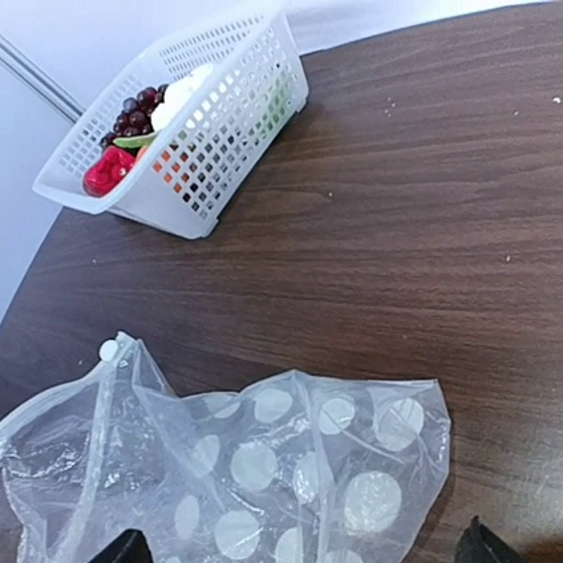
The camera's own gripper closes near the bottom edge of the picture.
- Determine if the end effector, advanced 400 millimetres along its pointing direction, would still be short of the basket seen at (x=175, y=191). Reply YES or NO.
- NO
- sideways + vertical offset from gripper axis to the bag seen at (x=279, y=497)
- left 11 millimetres; down 87 millimetres
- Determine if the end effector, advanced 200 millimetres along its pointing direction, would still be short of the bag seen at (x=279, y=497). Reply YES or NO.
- NO
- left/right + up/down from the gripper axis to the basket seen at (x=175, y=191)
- left 96 millimetres; up 42 millimetres
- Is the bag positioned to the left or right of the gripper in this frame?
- left
